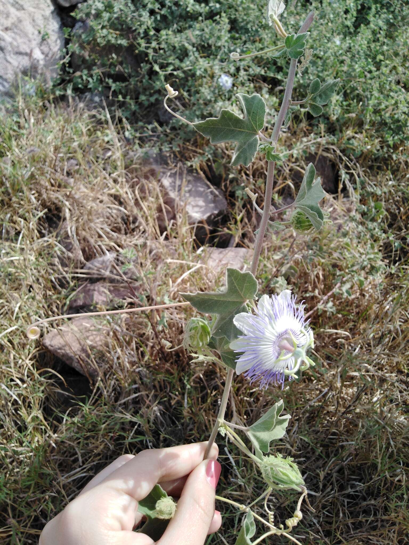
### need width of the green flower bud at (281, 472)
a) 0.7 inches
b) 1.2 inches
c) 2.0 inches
a)

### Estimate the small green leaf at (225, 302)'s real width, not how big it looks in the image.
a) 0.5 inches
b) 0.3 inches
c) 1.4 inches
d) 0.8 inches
c)

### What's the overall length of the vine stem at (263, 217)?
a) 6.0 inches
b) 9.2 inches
b)

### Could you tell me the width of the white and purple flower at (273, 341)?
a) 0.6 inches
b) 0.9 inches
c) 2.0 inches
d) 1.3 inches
c)

